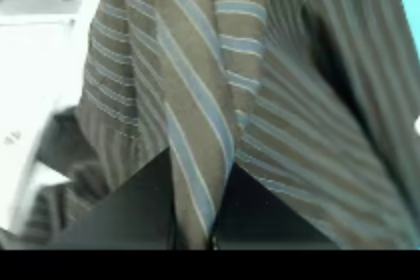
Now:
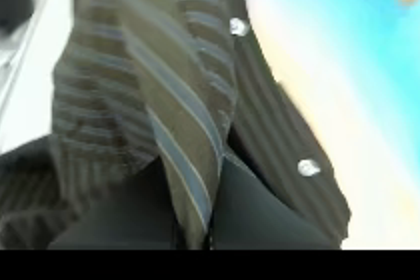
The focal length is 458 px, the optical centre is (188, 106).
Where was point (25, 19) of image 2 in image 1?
out of view
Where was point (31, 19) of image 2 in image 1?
out of view
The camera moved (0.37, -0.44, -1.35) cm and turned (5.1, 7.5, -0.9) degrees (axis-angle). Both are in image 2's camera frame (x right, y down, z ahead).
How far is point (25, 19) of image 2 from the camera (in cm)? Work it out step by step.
Match in image 1: out of view, so can't triangulate
Depth by eye ≈ 62.8 cm
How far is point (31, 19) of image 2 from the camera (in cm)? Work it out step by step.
Match in image 1: out of view, so can't triangulate
Depth by eye ≈ 64.3 cm
